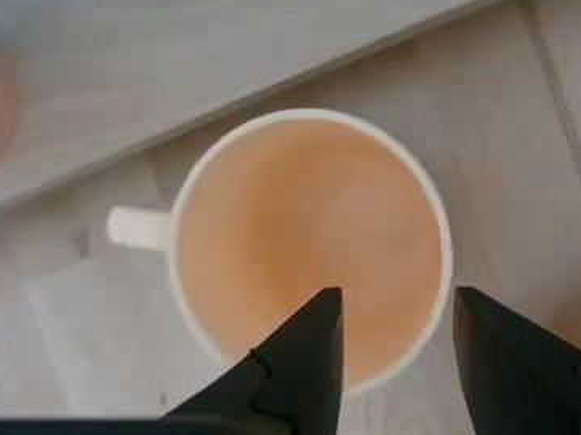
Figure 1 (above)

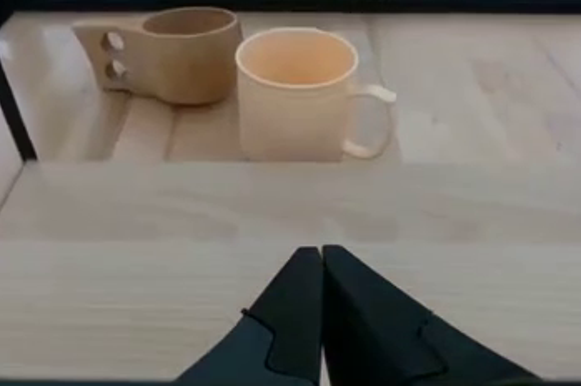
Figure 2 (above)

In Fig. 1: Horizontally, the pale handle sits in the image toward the left.
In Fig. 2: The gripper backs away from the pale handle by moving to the left.
